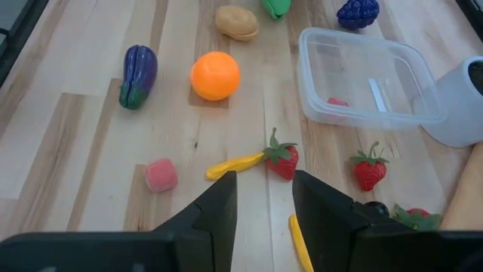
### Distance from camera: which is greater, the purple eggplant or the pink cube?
Farther: the purple eggplant

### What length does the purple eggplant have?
0.070 m end to end.

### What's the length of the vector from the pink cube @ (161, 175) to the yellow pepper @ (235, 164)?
Straight line: 0.073 m.

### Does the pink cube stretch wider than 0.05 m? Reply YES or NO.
NO.

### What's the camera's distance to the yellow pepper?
Roughly 0.247 m.

